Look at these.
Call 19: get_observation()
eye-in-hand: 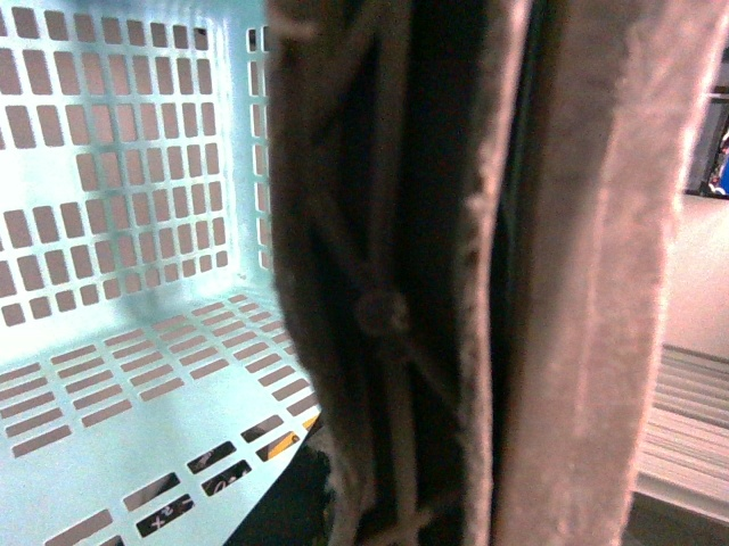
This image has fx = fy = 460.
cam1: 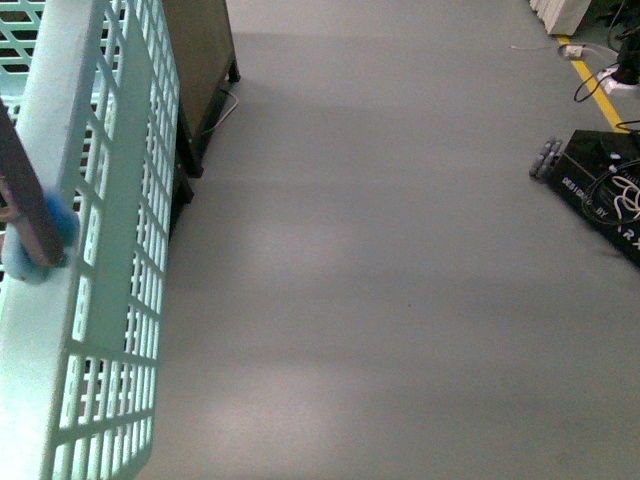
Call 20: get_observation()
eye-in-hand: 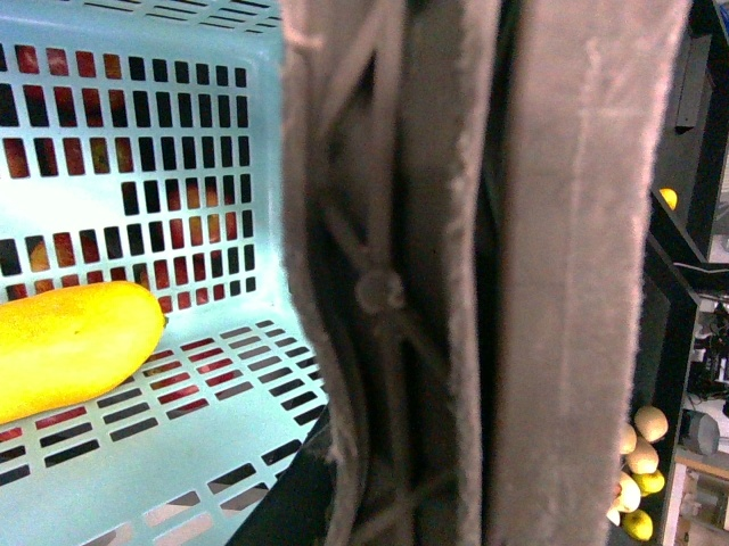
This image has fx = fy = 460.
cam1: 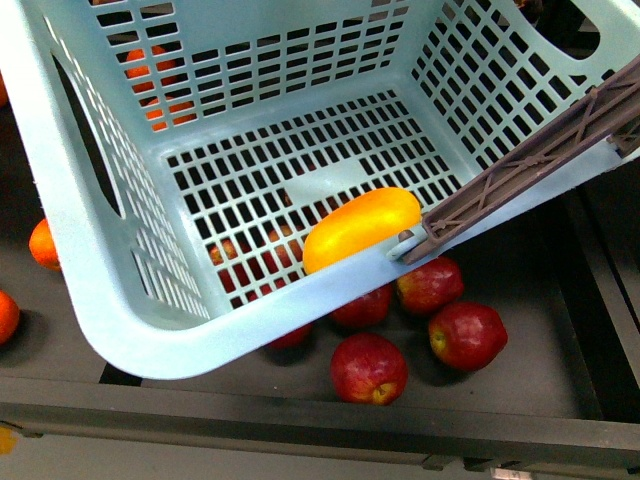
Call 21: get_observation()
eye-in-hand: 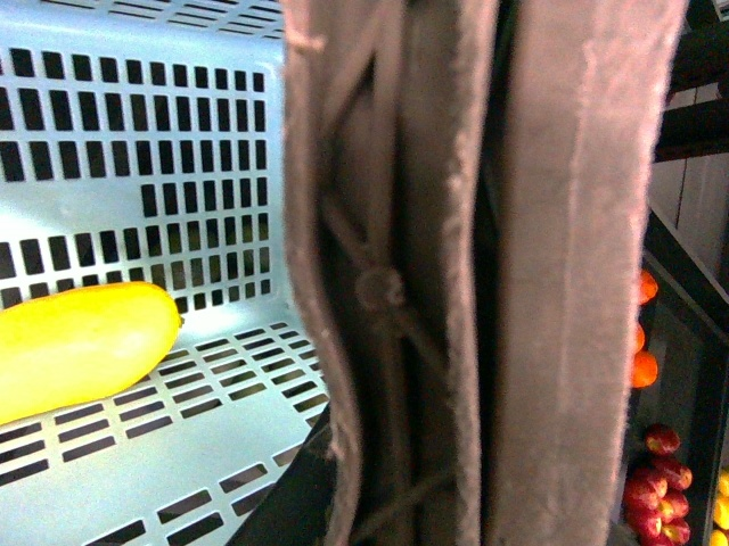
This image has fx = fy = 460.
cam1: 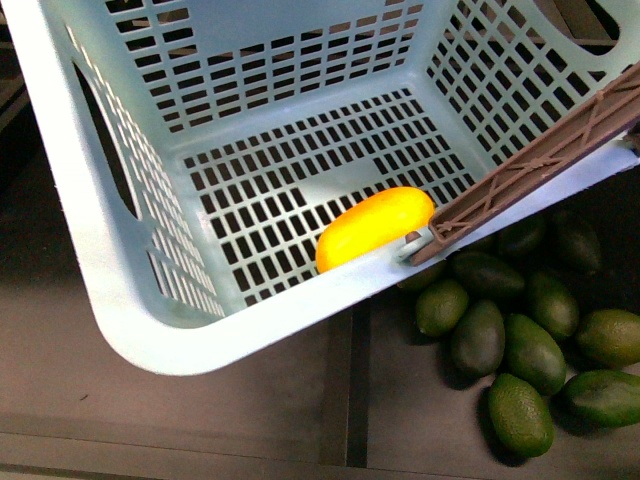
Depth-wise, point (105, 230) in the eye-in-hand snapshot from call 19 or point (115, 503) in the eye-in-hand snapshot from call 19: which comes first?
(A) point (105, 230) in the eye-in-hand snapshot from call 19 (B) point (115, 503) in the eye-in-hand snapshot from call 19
B
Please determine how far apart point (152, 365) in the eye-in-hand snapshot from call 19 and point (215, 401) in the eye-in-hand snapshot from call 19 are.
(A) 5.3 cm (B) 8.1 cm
A
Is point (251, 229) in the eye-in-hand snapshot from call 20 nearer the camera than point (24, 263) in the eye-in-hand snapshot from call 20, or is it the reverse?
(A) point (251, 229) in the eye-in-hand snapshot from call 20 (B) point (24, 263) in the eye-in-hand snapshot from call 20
B
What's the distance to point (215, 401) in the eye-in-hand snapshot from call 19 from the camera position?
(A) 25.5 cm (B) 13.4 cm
A
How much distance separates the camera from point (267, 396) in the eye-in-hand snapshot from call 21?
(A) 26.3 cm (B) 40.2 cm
A
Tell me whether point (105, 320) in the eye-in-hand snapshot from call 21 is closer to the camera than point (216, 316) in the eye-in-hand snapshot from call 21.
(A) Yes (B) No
A
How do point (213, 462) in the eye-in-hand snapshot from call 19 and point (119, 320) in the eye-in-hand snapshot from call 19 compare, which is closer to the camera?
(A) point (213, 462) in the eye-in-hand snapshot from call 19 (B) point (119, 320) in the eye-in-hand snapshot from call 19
A
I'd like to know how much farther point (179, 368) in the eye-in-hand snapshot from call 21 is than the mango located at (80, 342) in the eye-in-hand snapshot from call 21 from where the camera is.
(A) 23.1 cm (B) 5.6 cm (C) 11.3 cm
B
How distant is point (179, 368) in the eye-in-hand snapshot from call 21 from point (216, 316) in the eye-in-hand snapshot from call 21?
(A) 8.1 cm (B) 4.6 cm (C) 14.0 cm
B
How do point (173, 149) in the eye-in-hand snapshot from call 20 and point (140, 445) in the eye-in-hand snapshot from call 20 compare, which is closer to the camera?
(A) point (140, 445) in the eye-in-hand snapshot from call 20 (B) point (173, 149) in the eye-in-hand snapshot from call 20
A
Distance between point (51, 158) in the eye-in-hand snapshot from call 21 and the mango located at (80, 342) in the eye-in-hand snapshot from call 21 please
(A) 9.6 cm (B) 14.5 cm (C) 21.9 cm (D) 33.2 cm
A
